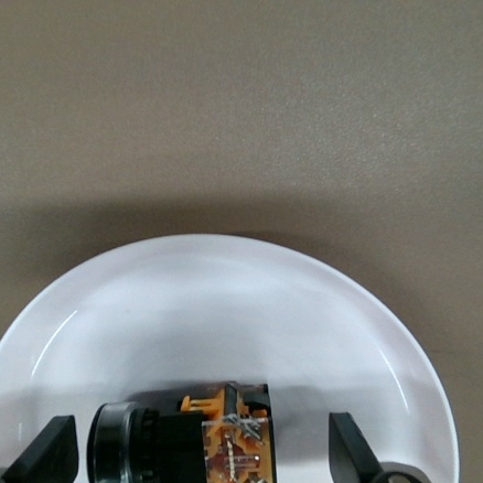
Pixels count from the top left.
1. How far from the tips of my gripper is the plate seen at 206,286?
Approximately 5.2 cm
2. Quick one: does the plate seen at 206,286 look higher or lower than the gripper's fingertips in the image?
Higher
